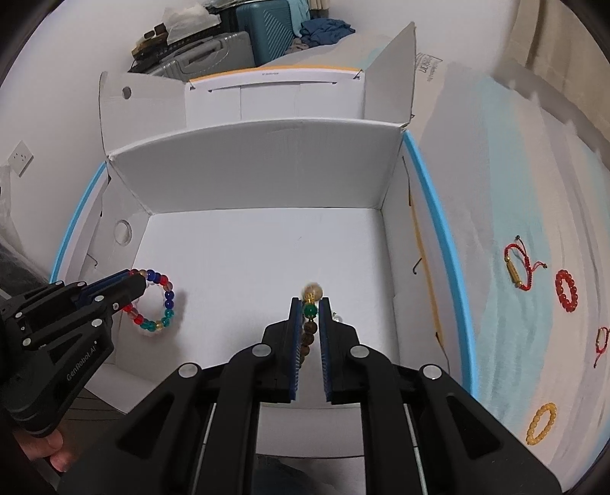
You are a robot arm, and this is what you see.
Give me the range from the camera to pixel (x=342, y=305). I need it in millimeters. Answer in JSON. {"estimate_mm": 226}
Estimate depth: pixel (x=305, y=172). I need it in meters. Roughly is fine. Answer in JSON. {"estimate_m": 0.23}
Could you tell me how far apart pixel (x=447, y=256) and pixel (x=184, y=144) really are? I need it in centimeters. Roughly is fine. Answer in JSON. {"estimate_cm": 25}
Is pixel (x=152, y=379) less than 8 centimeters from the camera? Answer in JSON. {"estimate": false}
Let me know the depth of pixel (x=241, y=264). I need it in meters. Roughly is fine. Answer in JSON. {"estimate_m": 0.25}
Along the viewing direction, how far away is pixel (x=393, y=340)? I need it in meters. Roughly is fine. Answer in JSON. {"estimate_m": 0.21}
